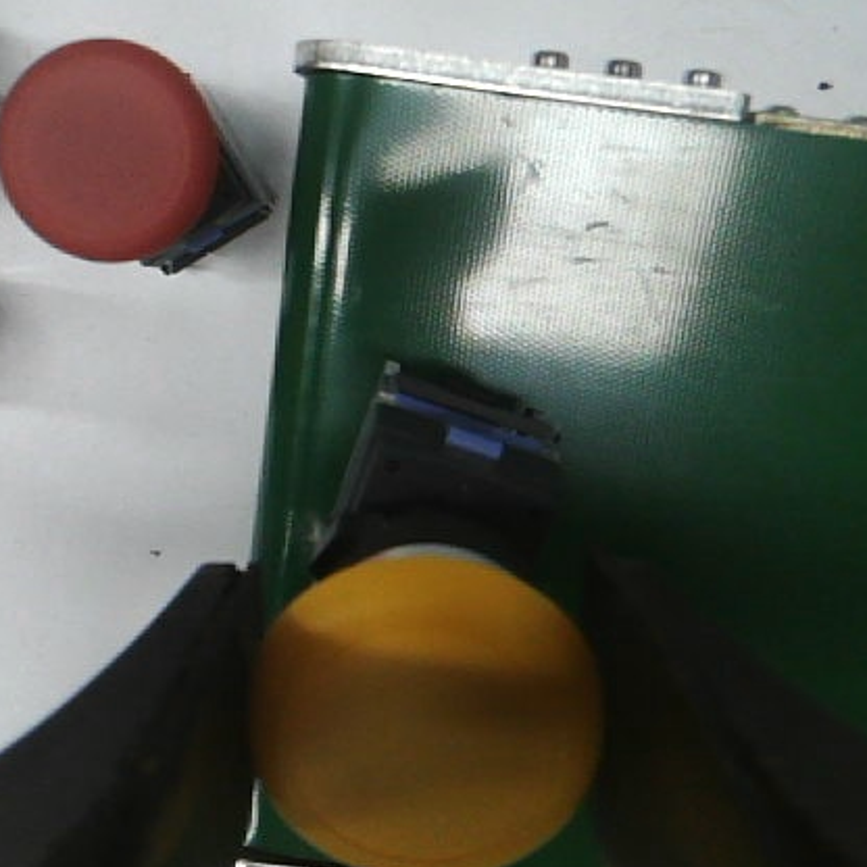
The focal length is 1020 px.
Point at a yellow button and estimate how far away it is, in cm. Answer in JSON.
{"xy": [428, 699], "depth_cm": 10.8}
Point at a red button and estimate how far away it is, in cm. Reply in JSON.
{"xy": [109, 132], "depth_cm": 17.7}
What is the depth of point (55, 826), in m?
0.067
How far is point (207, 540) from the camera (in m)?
0.264
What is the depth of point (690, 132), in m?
0.183
